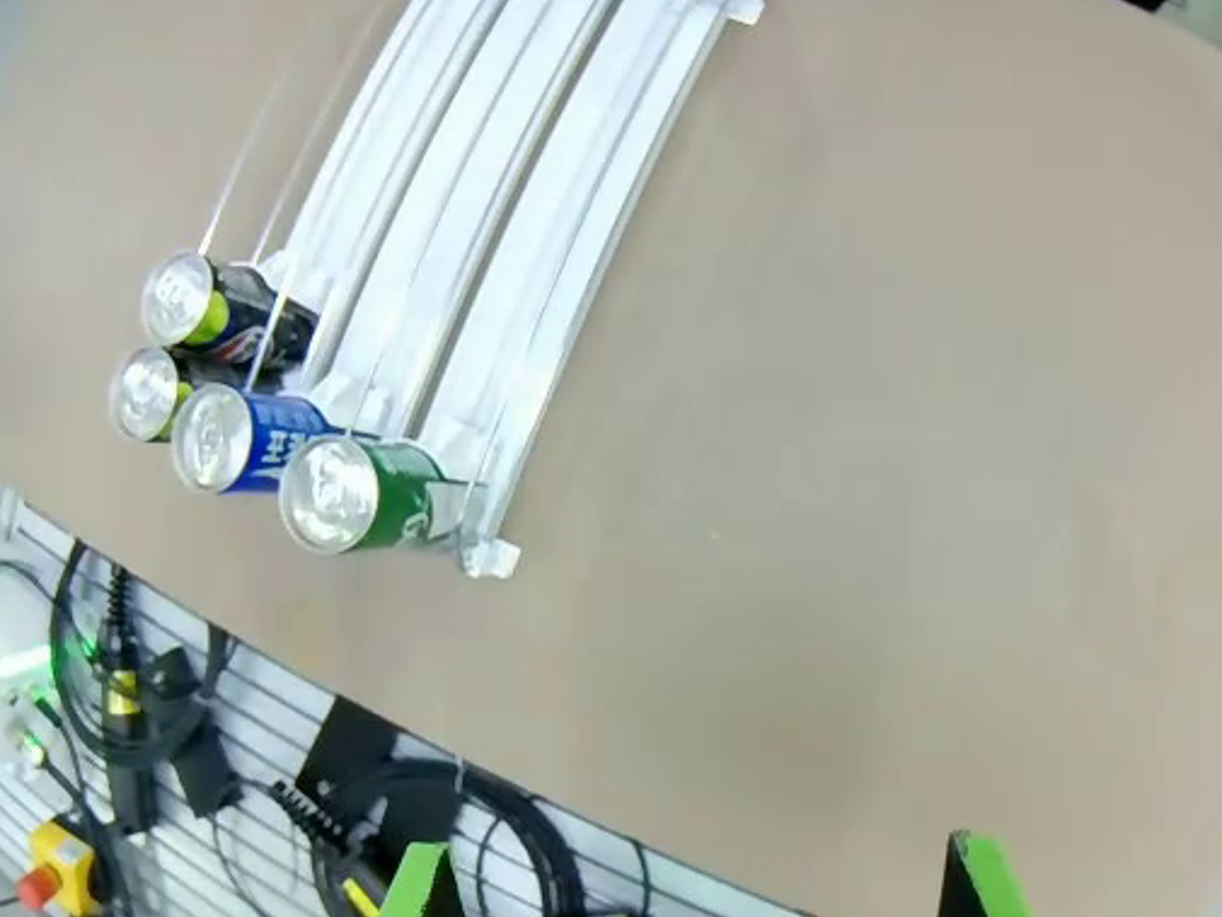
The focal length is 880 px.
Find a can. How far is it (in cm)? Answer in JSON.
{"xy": [352, 497], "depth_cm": 35.8}
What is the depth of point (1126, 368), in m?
0.448
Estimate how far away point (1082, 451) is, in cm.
45.5
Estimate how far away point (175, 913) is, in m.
0.716
